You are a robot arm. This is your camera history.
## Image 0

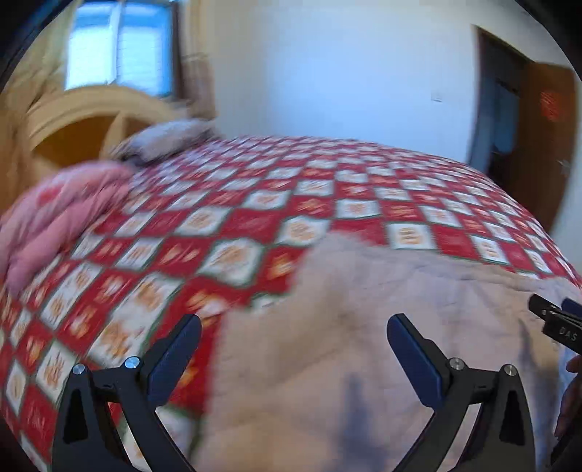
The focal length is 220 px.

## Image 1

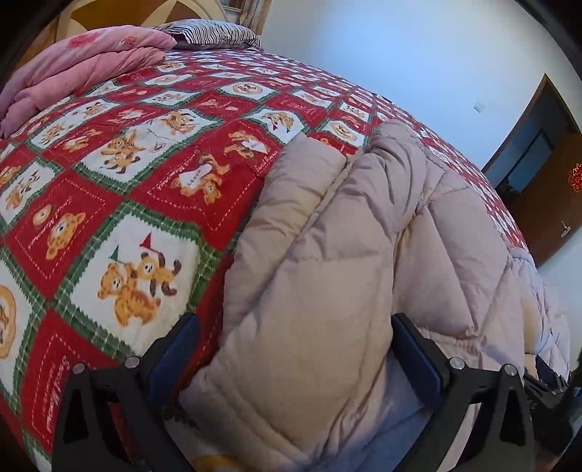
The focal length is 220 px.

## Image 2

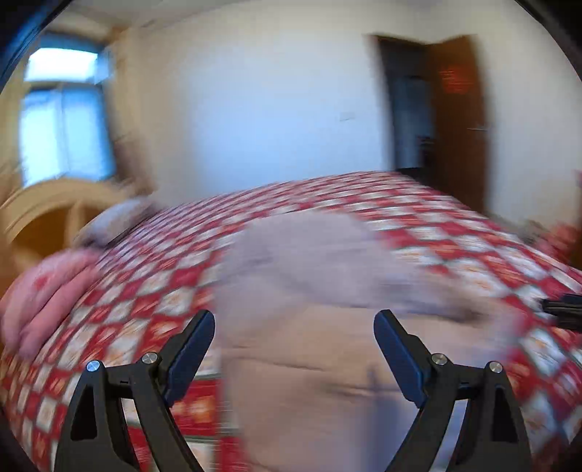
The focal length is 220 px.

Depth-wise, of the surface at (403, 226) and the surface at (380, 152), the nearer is the surface at (403, 226).
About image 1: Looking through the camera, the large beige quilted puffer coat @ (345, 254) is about 0.09m away.
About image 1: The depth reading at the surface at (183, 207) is 0.13m.
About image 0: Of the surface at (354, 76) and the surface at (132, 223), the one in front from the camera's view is the surface at (132, 223).
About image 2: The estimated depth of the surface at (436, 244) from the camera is 0.47m.
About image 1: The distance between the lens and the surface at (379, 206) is 0.11m.
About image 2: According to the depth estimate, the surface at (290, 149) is 1.98m from the camera.
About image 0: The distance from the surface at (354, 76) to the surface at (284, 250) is 1.86m.
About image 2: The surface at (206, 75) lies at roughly 1.51m from the camera.
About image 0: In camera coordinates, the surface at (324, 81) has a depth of 1.46m.
